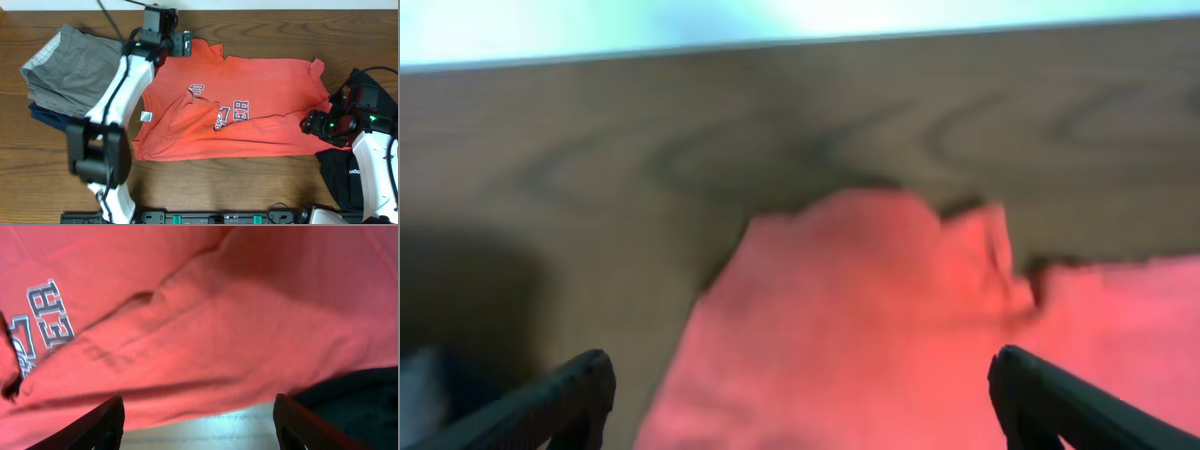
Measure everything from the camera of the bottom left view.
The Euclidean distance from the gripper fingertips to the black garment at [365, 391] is 148 mm.
